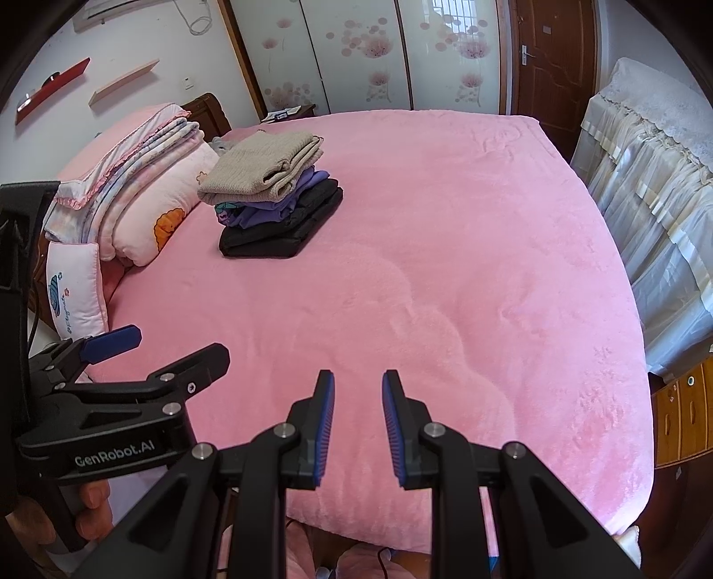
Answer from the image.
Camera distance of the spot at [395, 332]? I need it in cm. About 41 cm.
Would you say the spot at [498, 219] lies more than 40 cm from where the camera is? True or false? True.
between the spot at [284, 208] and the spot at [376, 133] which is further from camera The spot at [376, 133].
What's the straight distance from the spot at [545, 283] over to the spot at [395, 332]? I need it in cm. About 30 cm.
